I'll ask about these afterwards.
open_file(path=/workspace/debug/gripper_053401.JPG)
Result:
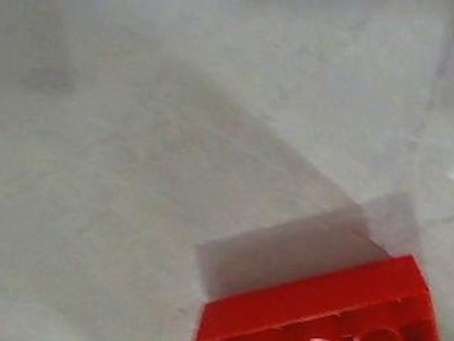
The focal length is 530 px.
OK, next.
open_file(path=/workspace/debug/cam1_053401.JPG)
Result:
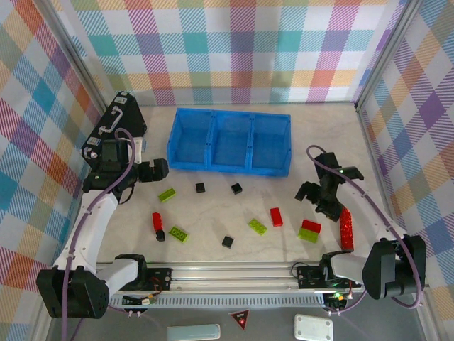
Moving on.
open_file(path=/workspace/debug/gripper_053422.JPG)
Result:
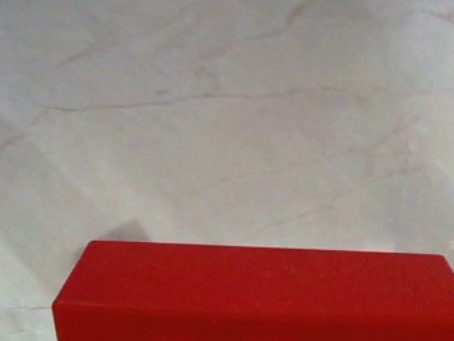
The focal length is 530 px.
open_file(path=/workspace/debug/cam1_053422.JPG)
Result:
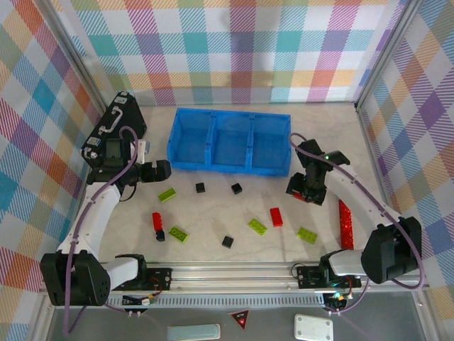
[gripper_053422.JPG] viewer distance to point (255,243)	199 mm
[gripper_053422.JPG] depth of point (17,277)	218 mm
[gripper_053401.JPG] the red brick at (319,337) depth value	137 mm
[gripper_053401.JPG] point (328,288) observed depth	147 mm
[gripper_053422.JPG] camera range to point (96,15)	185 mm
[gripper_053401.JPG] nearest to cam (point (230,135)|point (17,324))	point (230,135)
